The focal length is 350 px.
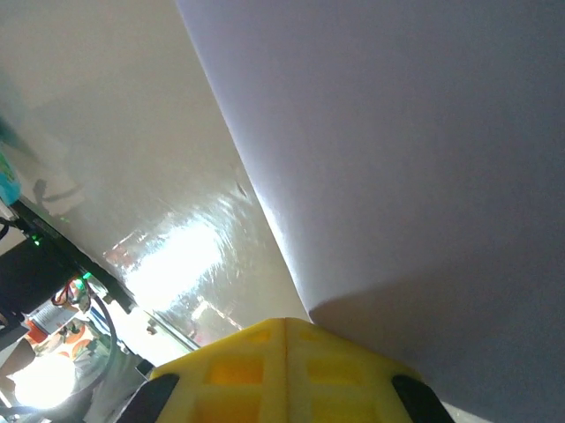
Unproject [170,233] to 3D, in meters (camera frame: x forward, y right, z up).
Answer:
(0.131, -0.042, -0.009)

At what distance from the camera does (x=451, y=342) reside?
0.07 m

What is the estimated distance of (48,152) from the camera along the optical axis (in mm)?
167

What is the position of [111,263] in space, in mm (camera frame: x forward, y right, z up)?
(264, -129, -40)

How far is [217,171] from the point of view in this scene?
8.1 centimetres

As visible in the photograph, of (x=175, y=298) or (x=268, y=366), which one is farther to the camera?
(x=175, y=298)

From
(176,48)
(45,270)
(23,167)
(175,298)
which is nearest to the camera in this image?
(176,48)

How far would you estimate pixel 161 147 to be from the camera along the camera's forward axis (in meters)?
0.09

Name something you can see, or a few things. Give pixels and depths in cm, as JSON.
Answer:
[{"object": "paper", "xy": [415, 159], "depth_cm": 4.6}]

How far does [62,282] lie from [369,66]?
38.9 cm

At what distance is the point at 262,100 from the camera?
0.06 meters

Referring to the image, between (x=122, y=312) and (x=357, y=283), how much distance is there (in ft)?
1.26

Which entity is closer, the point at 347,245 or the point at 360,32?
the point at 360,32

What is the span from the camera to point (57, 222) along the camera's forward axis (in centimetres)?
29.4

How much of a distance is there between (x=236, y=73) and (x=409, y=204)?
3.5cm

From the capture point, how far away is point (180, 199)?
0.10 meters

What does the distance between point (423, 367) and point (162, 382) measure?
54 millimetres

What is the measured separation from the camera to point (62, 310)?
0.36 meters
